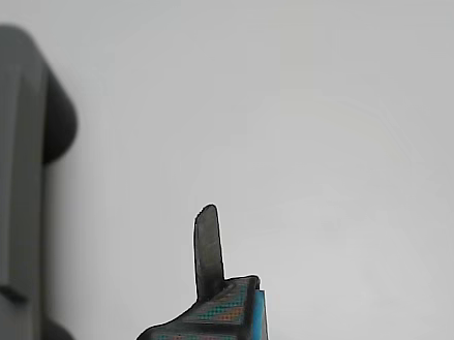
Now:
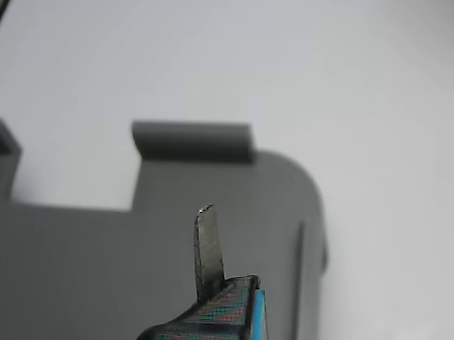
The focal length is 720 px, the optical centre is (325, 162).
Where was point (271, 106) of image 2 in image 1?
[29, 3]
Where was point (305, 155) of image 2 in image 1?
[56, 38]
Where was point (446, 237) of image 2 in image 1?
[190, 84]
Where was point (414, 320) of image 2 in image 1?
[161, 173]
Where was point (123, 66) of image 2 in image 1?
out of view
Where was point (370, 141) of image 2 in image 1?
[115, 10]
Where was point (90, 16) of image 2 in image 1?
out of view
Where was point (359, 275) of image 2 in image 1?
[105, 138]
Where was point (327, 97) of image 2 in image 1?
out of view
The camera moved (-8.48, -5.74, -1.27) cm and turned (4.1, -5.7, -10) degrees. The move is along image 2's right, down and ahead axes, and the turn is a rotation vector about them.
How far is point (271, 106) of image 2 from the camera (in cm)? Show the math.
Same point in image 1: (29, 3)
Lens distortion: too large to triangulate
Depth ≈ 39.3 cm
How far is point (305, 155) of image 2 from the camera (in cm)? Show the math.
Same point in image 1: (56, 38)
Lens distortion: too large to triangulate
Depth ≈ 37.6 cm
